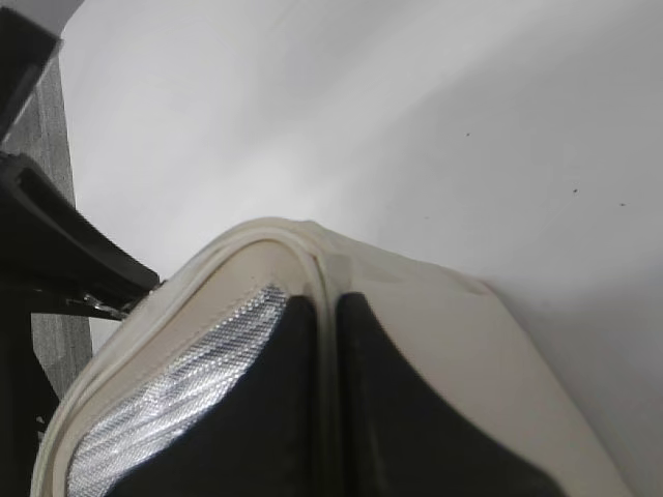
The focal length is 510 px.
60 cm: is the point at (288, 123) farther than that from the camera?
No

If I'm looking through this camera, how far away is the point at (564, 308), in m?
0.184 m

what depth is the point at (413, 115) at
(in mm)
241 mm

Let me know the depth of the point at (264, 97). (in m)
0.314 m

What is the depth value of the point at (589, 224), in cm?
18.4 cm

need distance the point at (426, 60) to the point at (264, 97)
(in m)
0.112 m

